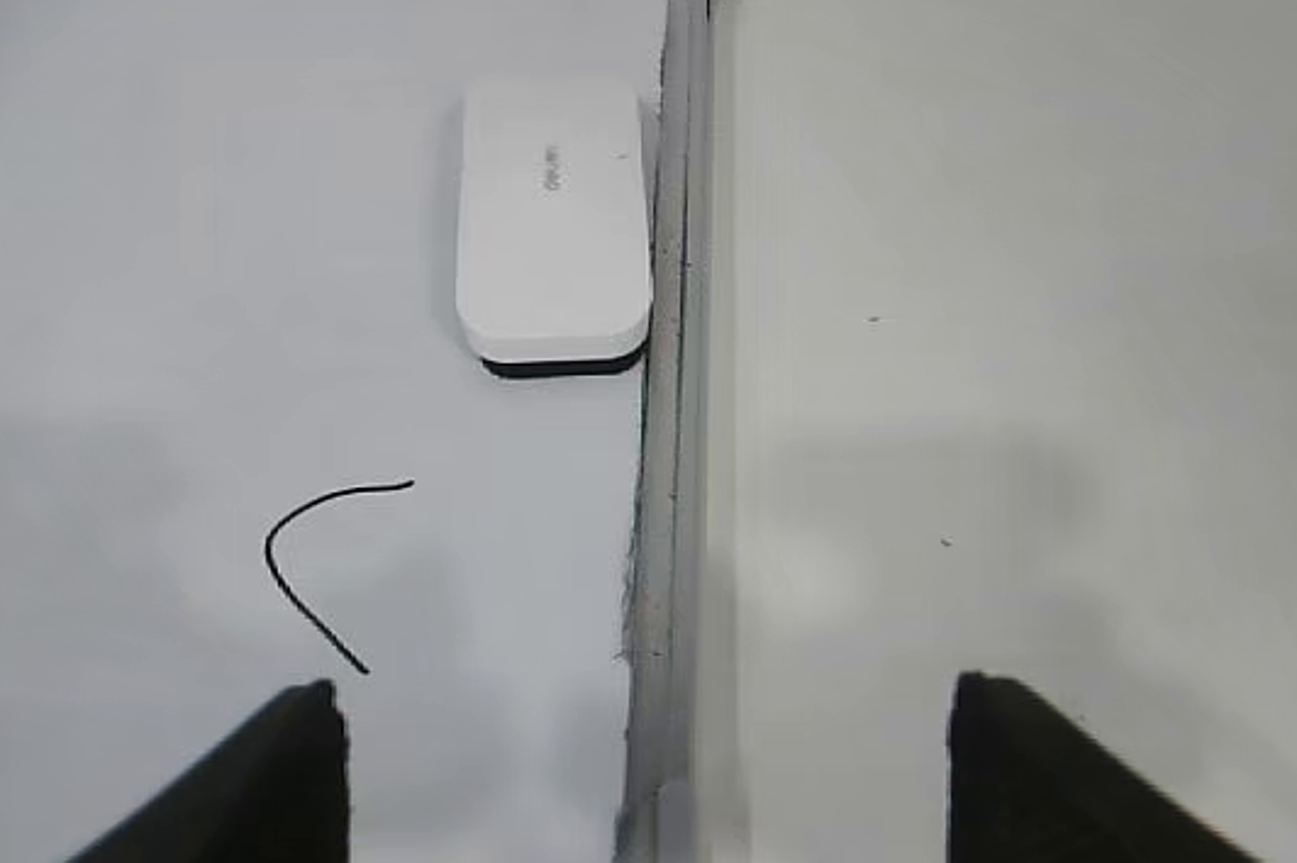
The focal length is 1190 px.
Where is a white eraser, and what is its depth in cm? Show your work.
Location: (554, 296)
Edges: (459, 225), (647, 225)
Apparent size = 647 - 459 = 188 px
True size ~ 6.1 cm
Distance from the camera = focal length * true size / apparent size = 1190 * 6.1 / 188 = 38.6 cm
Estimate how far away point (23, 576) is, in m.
0.347
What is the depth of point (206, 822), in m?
0.089
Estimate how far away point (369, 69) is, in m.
0.484
